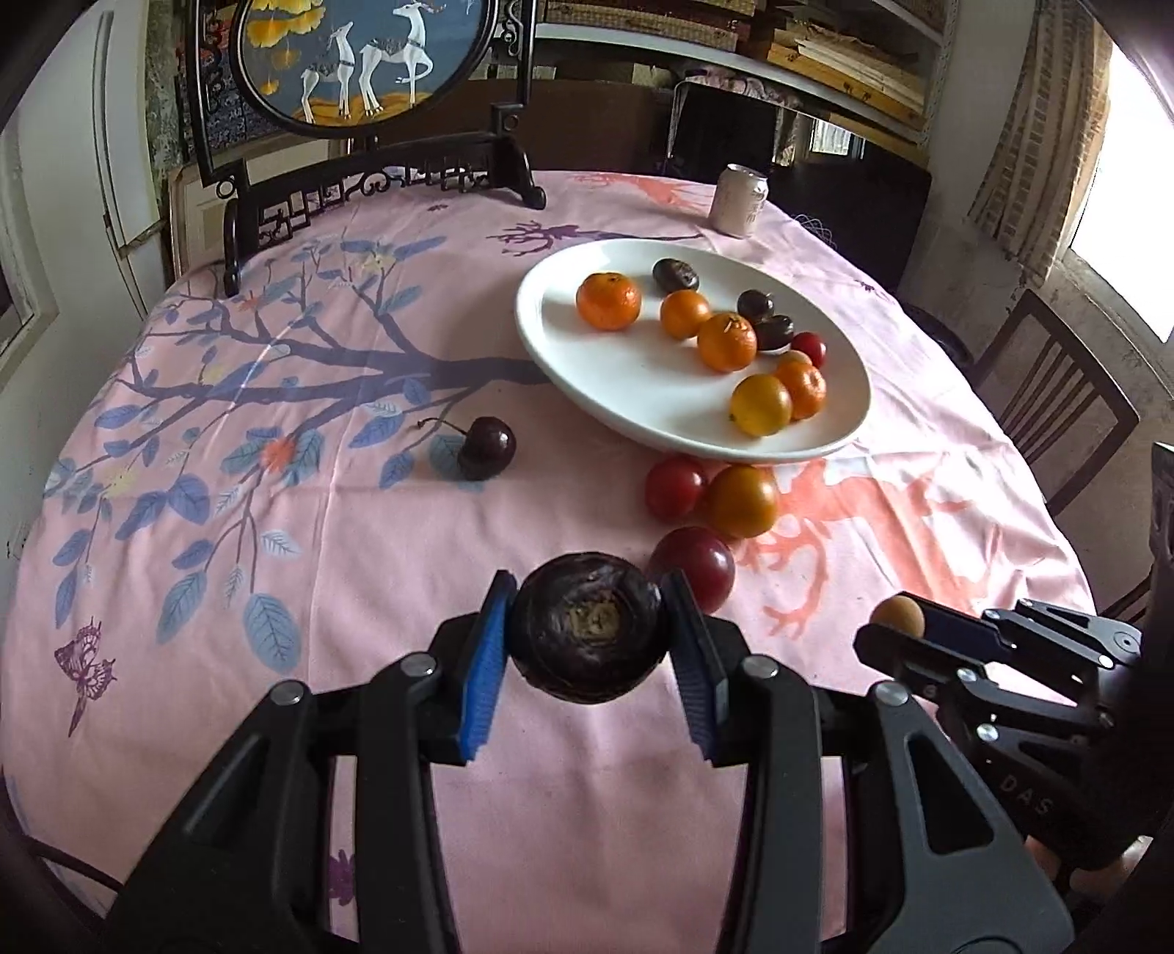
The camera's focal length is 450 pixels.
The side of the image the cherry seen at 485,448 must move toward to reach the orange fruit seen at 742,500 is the right.
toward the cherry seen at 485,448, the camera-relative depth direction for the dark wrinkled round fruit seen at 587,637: farther
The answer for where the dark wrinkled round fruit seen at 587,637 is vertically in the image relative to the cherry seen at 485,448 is down.
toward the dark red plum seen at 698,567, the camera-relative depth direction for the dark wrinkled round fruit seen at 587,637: farther
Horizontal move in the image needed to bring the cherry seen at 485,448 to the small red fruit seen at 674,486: right.
